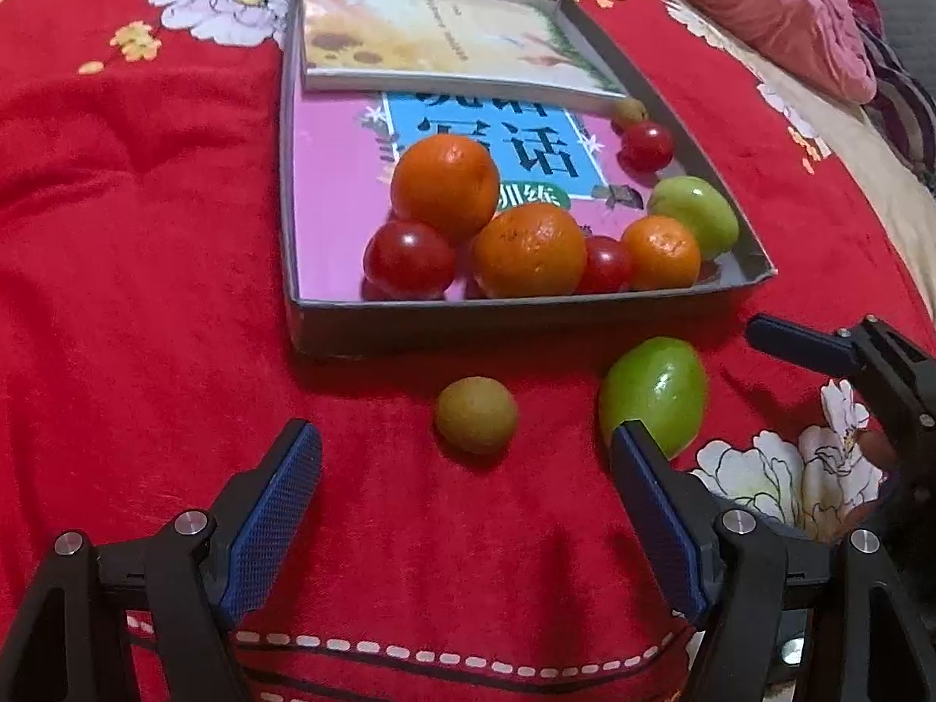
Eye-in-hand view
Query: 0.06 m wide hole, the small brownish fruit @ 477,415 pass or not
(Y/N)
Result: Y
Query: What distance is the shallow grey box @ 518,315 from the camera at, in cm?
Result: Roughly 15.5 cm from the viewpoint.
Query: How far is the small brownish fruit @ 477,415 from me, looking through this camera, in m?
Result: I'd say 0.145 m.
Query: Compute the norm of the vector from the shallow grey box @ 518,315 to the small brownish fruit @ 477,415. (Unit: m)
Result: Just about 0.036 m.
